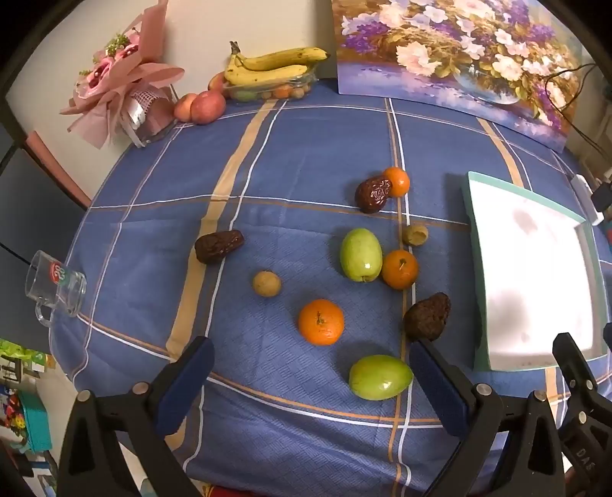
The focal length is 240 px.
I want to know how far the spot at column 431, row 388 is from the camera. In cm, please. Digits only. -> 7.4
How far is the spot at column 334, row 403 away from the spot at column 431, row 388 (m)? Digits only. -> 0.128
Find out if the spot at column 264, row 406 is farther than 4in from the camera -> yep
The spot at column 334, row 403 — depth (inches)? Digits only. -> 7.0
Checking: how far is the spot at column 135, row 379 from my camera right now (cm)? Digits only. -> 20.2
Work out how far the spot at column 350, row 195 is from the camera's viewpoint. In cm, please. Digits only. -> 25.9
